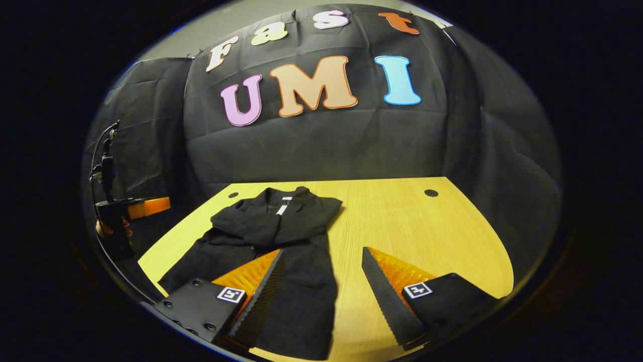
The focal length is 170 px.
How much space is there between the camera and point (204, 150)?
0.872 m

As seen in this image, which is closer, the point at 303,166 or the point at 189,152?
the point at 303,166

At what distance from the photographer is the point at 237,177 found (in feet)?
2.985

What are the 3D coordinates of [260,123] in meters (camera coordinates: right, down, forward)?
(-0.284, -0.412, 0.720)

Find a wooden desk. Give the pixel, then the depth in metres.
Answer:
(402, 220), 0.379 metres

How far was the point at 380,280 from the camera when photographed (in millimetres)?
94

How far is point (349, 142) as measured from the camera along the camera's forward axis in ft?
2.212

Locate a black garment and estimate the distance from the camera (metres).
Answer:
(282, 237), 0.353 metres

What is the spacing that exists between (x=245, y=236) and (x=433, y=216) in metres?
0.482

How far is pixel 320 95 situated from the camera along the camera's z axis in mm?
595

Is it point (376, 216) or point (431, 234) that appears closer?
point (431, 234)

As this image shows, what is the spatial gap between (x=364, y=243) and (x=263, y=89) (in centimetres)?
84.7

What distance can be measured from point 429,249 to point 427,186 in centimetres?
34.4

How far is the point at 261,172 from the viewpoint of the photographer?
85.4cm

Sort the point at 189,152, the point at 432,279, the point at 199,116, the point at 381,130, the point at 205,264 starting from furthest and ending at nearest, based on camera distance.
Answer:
the point at 189,152, the point at 199,116, the point at 381,130, the point at 205,264, the point at 432,279

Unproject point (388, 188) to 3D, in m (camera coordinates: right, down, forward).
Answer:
(0.248, -0.032, 0.547)

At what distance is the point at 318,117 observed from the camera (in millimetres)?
651

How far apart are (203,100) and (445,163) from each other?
1.428 metres

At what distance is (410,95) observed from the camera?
0.488 m
